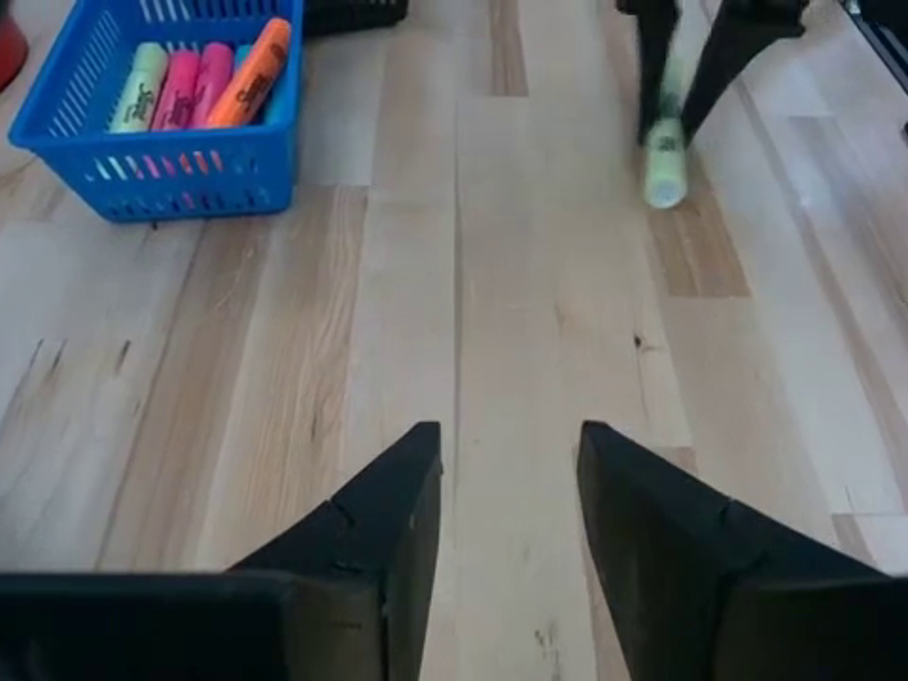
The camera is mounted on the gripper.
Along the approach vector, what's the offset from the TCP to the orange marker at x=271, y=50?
I'd say 25.4cm.

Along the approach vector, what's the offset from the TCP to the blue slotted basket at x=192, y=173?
I'd say 18.1cm.

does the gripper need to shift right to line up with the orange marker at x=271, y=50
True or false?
false

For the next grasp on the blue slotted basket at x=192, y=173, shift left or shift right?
I'm going with left.

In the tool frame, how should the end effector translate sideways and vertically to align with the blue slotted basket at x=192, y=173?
Move 12.8cm to the left and 3.6cm up.

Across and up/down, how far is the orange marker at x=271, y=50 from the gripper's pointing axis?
Shift 10.8cm to the left and 9.2cm up.

